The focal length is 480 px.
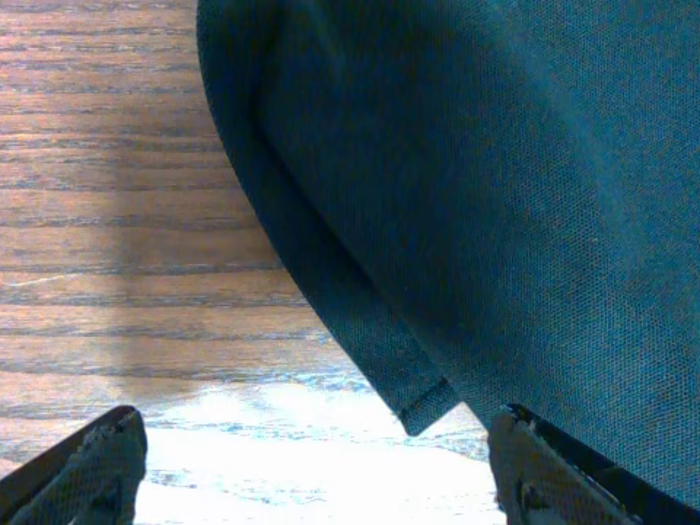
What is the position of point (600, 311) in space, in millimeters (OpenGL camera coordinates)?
(69, -14, -135)

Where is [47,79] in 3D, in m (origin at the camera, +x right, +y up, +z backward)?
(-0.082, 0.050, -0.122)

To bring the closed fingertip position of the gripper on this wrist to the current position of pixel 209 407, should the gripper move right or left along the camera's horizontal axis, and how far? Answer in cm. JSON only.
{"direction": "left", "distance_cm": 3.3}

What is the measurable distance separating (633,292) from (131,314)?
0.140m

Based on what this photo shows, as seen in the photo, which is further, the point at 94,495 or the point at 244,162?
the point at 244,162

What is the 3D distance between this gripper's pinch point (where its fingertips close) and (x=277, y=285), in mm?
49

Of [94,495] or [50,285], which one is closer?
[94,495]

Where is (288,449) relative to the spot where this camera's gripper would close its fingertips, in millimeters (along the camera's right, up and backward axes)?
(-11, -21, -42)

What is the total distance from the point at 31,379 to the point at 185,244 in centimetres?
5.8

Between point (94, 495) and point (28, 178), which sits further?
point (28, 178)

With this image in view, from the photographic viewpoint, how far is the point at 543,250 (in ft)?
0.438

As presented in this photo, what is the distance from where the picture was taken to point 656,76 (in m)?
0.137

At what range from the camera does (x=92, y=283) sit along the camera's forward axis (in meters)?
0.127

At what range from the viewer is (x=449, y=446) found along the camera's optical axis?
5.63 inches

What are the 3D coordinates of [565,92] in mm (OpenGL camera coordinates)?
(59, 46, -133)

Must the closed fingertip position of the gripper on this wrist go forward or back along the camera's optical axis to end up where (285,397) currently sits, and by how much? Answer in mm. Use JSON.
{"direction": "forward", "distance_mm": 41}

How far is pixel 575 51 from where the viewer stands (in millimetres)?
133

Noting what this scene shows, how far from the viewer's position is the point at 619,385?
0.136m

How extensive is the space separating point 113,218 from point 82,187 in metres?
0.012

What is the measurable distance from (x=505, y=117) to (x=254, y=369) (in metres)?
0.098

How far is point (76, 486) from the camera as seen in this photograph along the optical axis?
2.74 inches

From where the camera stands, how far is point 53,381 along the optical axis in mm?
127

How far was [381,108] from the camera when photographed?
0.422ft

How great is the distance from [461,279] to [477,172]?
29mm

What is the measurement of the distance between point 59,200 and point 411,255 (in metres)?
0.098
